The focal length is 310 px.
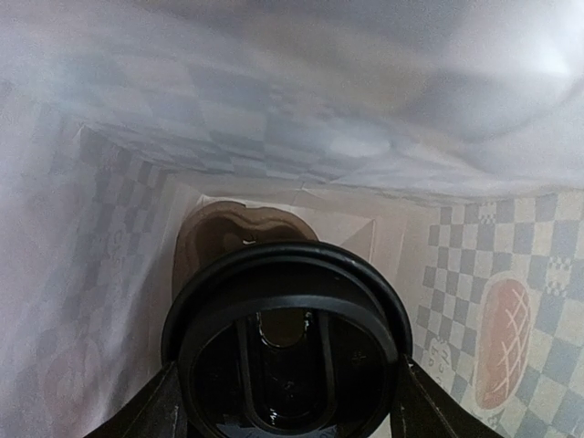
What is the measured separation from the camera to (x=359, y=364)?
3.35 inches

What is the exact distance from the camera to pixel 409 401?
72 millimetres

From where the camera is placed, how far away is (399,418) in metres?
0.078

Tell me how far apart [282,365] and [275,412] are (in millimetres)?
17

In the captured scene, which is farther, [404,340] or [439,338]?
[439,338]

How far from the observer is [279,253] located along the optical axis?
9.2cm

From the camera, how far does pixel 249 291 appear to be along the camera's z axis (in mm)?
82

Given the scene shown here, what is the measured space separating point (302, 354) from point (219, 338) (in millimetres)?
25

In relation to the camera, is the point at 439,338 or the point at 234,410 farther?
the point at 439,338

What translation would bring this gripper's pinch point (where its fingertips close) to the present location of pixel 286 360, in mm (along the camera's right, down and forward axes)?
(-1, -9, -6)

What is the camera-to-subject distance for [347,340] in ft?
0.280

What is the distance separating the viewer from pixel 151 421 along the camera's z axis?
6.1 cm

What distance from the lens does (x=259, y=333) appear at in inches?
3.41

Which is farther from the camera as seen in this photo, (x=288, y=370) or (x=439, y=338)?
(x=439, y=338)

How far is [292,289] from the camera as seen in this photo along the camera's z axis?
0.080 metres

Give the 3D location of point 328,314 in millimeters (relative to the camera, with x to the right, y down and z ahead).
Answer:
(12, 27, 84)

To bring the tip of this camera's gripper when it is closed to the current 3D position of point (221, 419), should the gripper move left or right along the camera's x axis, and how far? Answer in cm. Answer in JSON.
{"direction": "left", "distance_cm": 2.1}

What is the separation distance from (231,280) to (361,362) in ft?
0.151

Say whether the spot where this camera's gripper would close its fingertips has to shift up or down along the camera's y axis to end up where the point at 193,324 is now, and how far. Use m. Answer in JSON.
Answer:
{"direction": "up", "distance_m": 0.022}

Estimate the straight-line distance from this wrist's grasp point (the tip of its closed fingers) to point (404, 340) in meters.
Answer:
0.040

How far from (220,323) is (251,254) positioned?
2.2 cm

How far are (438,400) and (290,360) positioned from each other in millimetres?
44

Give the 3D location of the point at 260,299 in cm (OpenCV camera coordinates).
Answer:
(-0.6, 2.1, 7.8)

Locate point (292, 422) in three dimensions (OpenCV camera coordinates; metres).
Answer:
(0.002, 0.063, 0.083)
